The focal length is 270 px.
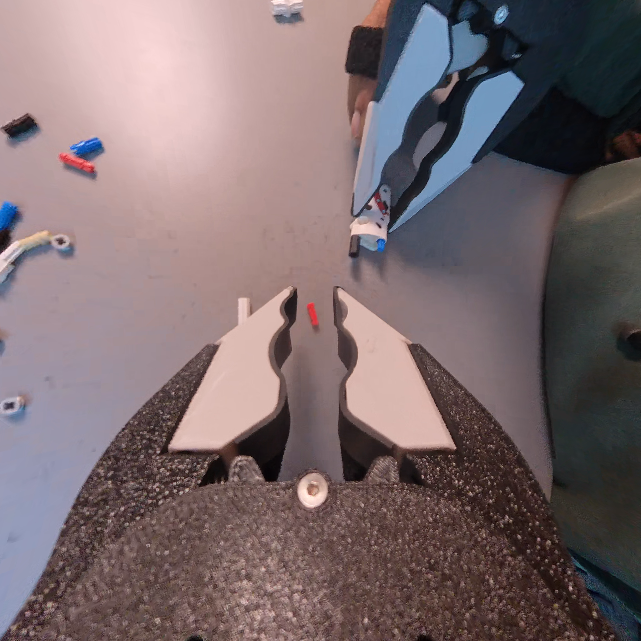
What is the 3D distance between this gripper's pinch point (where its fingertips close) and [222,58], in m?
0.182

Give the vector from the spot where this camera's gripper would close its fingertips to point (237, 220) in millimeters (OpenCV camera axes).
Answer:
(-54, -51, 22)

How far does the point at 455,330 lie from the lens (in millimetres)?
216

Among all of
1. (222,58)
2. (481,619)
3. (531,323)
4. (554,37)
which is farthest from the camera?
(531,323)

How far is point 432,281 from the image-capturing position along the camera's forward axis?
216mm

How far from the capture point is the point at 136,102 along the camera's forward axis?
164 mm

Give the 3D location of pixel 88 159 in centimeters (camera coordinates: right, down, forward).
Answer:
(-13.2, -9.2, 15.3)

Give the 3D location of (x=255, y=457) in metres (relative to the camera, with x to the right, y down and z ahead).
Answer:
(-0.016, 0.034, 0.068)

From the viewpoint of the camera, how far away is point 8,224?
5.39 inches

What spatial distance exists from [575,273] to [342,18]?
28.9cm

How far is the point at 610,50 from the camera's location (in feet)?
0.726

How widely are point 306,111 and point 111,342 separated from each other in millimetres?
204

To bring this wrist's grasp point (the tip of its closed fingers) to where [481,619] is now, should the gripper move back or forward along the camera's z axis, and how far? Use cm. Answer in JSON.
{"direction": "back", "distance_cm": 11.5}

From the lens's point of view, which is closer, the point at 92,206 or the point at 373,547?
the point at 373,547

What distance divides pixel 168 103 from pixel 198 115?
18 mm

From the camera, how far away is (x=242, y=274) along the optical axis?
0.171m

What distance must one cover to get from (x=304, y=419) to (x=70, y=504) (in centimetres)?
12.1

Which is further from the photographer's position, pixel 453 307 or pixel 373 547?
pixel 453 307

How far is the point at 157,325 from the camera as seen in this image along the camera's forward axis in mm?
153

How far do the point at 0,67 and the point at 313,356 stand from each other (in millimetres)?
235

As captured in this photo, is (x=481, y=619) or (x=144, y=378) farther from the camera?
(x=144, y=378)

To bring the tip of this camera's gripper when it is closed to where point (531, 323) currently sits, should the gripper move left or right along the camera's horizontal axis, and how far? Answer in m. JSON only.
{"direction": "right", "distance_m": 0.191}

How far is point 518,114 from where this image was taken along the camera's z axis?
6.07 inches

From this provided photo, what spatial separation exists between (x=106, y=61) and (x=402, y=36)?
0.565 ft

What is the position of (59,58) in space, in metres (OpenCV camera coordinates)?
(-0.150, -0.151, 0.154)

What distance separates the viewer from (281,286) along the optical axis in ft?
0.584

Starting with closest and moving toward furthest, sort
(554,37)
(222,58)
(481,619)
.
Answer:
(481,619) → (554,37) → (222,58)
